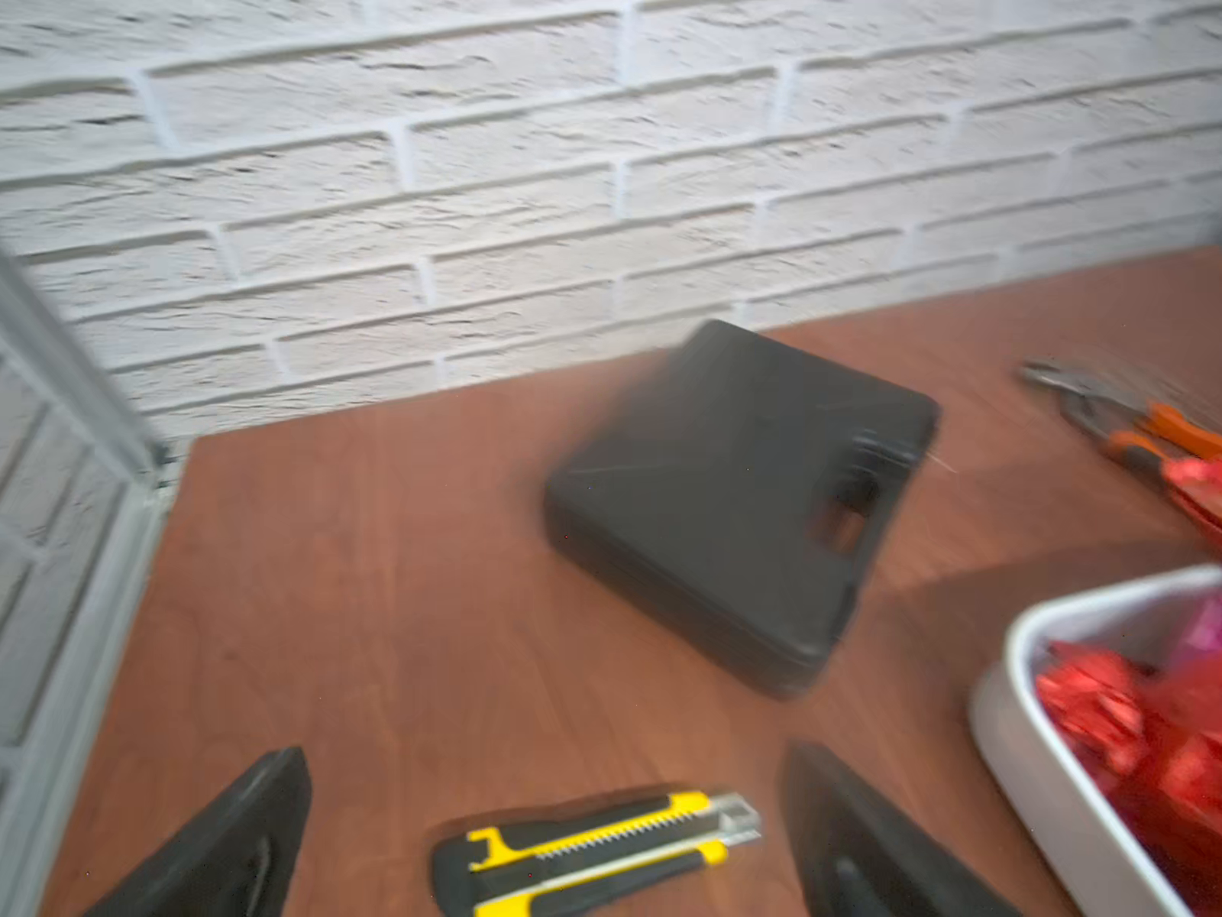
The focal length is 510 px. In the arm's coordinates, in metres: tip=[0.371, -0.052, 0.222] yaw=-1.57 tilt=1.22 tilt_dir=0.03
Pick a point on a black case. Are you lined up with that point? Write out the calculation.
Black case: at (724, 504)
Going straight down, the gripper lands at: (580, 892)
Offset right in the picture ≈ 0.097 m
Offset up in the picture ≈ 0.174 m
Picture right, in the arm's axes = (cos(yaw), sin(yaw)) = (cos(-1.57), sin(-1.57)) = (0.001, -1.000)
Picture up, in the arm's axes = (-sin(yaw), cos(yaw)) = (1.000, 0.001)
Move = offset right * picture right + offset up * picture up = 0.097 * (0.001, -1.000) + 0.174 * (1.000, 0.001) = (0.174, -0.097) m
Goal = tip + move = (0.371, -0.052) + (0.174, -0.097) = (0.545, -0.149) m
Length of the move = sqrt(0.174^2 + (-0.097)^2) = 0.199 m
Lined up (within 0.02 m)? 0.199 >= 0.02, so no
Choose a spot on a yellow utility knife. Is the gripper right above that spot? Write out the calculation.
Yellow utility knife: at (531, 867)
Going straight down, the gripper lands at: (580, 892)
Offset right in the picture ≈ -0.024 m
Offset up in the picture ≈ 0.009 m
Picture right, in the arm's axes = (cos(yaw), sin(yaw)) = (cos(-1.57), sin(-1.57)) = (0.001, -1.000)
Picture up, in the arm's axes = (-sin(yaw), cos(yaw)) = (1.000, 0.001)
Move = offset right * picture right + offset up * picture up = -0.024 * (0.001, -1.000) + 0.009 * (1.000, 0.001) = (0.009, 0.024) m
Goal = tip + move = (0.371, -0.052) + (0.009, 0.024) = (0.380, -0.028) m
Length of the move = sqrt(0.009^2 + 0.024^2) = 0.026 m
Lined up (within 0.02 m)? 0.026 >= 0.02, so no
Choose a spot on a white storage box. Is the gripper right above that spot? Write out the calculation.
White storage box: at (1132, 616)
Going straight down, the gripper lands at: (580, 892)
Offset right in the picture ≈ 0.291 m
Offset up in the picture ≈ 0.101 m
Picture right, in the arm's axes = (cos(yaw), sin(yaw)) = (cos(-1.57), sin(-1.57)) = (0.001, -1.000)
Picture up, in the arm's axes = (-sin(yaw), cos(yaw)) = (1.000, 0.001)
Move = offset right * picture right + offset up * picture up = 0.291 * (0.001, -1.000) + 0.101 * (1.000, 0.001) = (0.101, -0.291) m
Goal = tip + move = (0.371, -0.052) + (0.101, -0.291) = (0.472, -0.343) m
Length of the move = sqrt(0.101^2 + (-0.291)^2) = 0.308 m
Lined up (within 0.02 m)? 0.308 >= 0.02, so no
